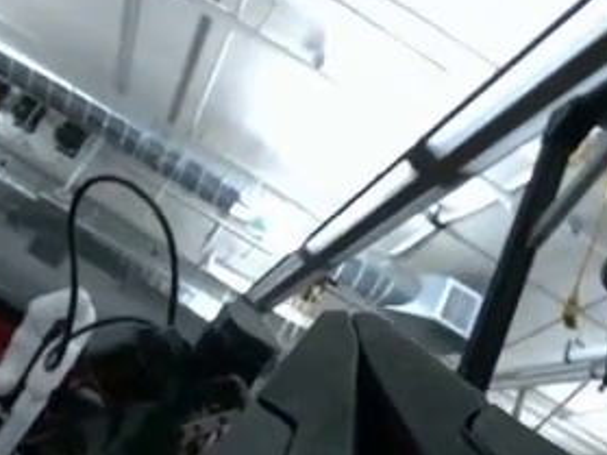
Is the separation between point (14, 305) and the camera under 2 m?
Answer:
no
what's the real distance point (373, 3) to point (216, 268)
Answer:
approx. 2.63 m
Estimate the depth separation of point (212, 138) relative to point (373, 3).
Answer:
approx. 1.20 m
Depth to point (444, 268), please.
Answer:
approx. 4.14 m
